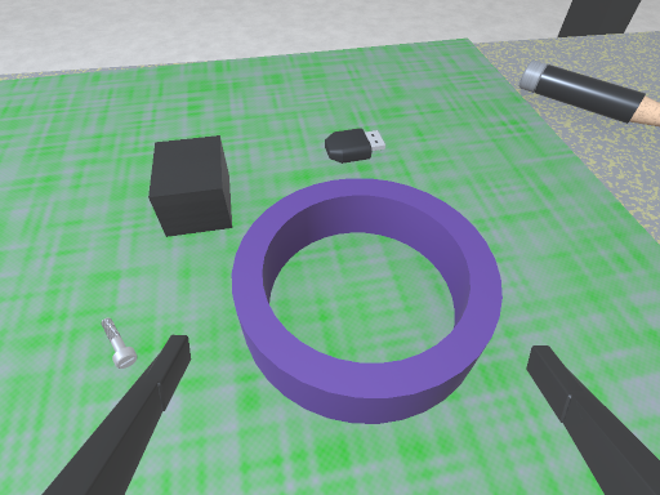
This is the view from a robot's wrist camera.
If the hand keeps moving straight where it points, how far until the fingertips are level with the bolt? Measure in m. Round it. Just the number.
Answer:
0.02
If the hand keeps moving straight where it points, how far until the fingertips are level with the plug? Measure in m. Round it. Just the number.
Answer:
0.12
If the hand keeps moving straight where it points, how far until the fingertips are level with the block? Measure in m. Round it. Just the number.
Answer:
0.07
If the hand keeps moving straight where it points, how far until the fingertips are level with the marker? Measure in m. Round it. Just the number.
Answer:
0.16
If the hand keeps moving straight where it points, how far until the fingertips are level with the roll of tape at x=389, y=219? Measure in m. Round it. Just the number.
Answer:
0.07
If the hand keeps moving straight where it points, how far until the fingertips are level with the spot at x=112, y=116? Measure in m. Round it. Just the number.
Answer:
0.16
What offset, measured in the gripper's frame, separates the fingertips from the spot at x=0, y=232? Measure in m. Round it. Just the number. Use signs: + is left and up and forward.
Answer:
(+0.16, +0.01, +0.08)
